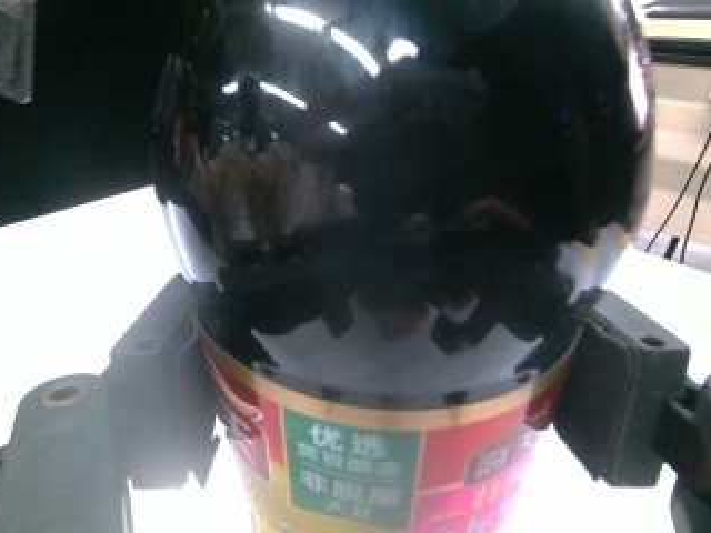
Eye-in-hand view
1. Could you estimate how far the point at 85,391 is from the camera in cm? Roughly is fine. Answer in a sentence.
The distance from the camera to the point at 85,391 is 7 cm.
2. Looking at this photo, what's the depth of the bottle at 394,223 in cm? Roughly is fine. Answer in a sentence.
Measured from the camera, the bottle at 394,223 is 5 cm away.
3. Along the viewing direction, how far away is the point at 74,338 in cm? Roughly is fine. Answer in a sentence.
From where the picture was taken, the point at 74,338 is about 26 cm away.
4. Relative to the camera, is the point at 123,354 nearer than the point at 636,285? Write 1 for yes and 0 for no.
1
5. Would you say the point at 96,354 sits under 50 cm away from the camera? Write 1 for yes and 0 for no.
1
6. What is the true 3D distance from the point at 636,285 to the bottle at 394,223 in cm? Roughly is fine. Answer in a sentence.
The estimated distance from the bottle at 394,223 to the point at 636,285 is 36 cm.
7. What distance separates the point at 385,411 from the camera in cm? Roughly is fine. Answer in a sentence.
The point at 385,411 sits 7 cm from the camera.
